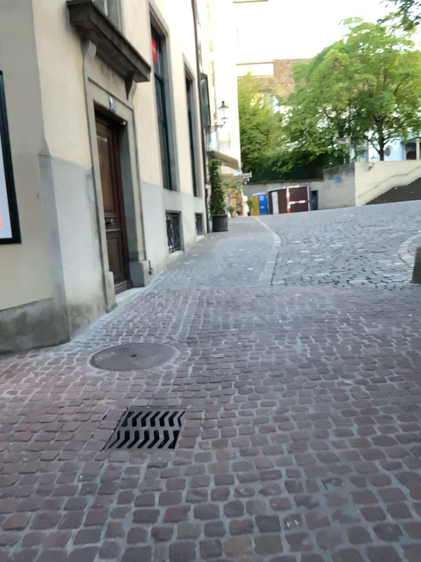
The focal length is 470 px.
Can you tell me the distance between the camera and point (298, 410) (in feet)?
8.90

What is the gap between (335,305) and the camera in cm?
485

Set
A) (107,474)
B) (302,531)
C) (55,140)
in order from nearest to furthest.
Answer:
(302,531) < (107,474) < (55,140)

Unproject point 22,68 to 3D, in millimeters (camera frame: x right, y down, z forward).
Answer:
(-1595, -1756, 4004)

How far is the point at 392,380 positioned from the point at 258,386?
33.3 inches

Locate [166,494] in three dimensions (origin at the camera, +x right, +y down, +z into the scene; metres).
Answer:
(-0.19, 0.95, 2.04)

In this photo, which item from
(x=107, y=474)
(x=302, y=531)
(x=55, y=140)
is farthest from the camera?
(x=55, y=140)

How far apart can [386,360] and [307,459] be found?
138cm

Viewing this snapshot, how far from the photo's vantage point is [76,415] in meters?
2.87

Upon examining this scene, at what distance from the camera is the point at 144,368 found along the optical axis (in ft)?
11.9

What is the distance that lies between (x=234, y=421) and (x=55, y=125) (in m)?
3.10

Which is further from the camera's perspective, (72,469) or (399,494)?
(72,469)

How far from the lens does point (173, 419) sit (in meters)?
2.78

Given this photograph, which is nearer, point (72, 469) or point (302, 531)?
point (302, 531)

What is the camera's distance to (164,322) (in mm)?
4797

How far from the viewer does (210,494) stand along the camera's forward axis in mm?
2010

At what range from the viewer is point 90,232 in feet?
16.2

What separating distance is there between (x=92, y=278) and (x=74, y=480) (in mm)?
2933

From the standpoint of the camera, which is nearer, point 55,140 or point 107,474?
point 107,474

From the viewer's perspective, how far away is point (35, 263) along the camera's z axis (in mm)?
4238

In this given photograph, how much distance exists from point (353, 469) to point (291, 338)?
196 centimetres

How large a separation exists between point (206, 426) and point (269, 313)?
2.29 metres

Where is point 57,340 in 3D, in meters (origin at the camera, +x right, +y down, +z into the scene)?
(-1.40, 0.60, 4.32)
